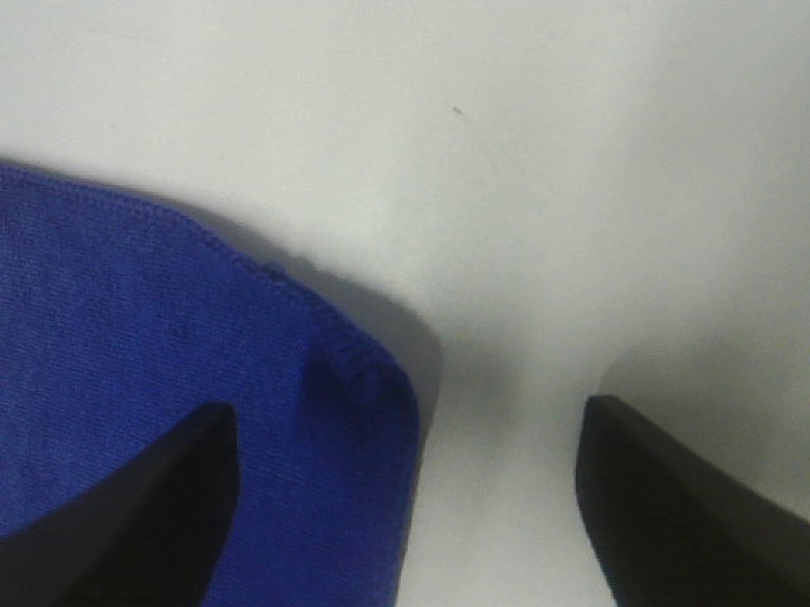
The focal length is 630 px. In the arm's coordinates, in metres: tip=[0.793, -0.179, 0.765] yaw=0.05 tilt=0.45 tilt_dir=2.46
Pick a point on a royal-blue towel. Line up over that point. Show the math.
Royal-blue towel: pixel (136, 321)
Where the gripper would land: (414, 437)
Error right in the picture ≈ -0.065 m
Error up in the picture ≈ 0.019 m
Picture right, in the arm's axes = (cos(yaw), sin(yaw)) = (cos(0.05), sin(0.05)) = (0.999, 0.050)
Picture up, in the arm's axes = (-sin(yaw), cos(yaw)) = (-0.050, 0.999)
Move = error right × picture right + error up × picture up = -0.065 × (0.999, 0.050) + 0.019 × (-0.050, 0.999) = (-0.066, 0.016) m
Target = tip + move = (0.793, -0.179) + (-0.066, 0.016) = (0.727, -0.163) m
Length of the move = √((-0.066)² + 0.016²) = 0.068 m
Lined up already (within 0.02 m)? 0.068 ≥ 0.02, so no
